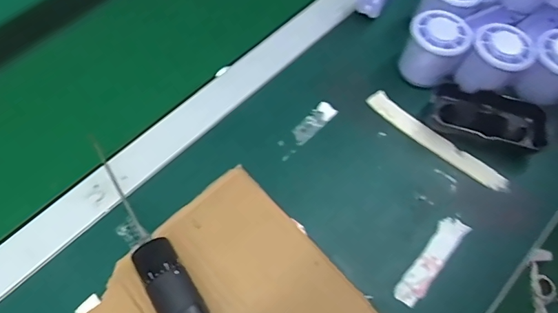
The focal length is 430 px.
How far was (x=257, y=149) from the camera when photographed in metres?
0.41

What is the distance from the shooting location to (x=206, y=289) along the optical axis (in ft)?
1.16

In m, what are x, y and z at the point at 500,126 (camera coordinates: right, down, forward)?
(0.222, -0.030, 0.429)

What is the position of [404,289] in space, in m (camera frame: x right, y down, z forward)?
(0.106, 0.112, 0.360)

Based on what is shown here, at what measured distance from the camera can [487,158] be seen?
1.346ft

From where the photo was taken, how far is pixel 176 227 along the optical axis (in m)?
0.38

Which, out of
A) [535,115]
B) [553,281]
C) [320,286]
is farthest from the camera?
[553,281]

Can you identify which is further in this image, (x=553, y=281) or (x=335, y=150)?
(x=553, y=281)

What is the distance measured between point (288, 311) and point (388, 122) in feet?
0.69

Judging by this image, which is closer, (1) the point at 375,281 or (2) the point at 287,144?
(1) the point at 375,281

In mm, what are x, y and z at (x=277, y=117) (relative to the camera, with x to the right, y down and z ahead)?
(-1, -40, 432)

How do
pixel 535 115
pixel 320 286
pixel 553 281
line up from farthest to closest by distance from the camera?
pixel 553 281, pixel 535 115, pixel 320 286

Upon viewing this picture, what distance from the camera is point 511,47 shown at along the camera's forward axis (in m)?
0.40

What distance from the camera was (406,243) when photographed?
37.9 cm

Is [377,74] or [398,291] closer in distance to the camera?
[398,291]

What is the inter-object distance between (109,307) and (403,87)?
34.9 cm

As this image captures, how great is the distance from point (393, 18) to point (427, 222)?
240 mm

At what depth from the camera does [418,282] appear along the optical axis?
1.178ft

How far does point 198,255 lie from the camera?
1.194 feet

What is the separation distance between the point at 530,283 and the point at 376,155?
91.0 cm

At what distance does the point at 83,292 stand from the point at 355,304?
0.761ft

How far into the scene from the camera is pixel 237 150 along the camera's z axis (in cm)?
40.9

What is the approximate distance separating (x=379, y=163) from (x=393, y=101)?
70mm
